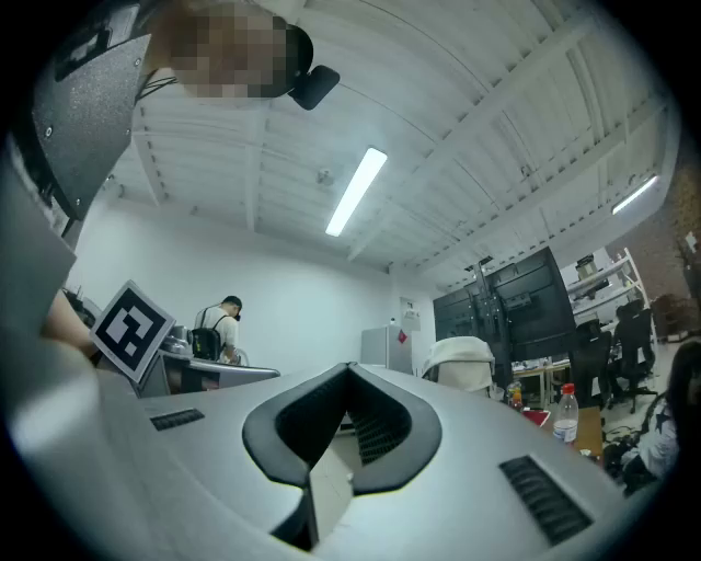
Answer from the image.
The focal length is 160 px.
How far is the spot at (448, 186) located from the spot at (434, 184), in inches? 9.1
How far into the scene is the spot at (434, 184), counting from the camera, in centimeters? 207.2
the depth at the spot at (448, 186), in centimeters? 206.0
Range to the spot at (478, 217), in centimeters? 246.3
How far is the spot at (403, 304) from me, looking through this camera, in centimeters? 346.1
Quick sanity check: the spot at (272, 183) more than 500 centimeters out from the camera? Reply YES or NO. NO.
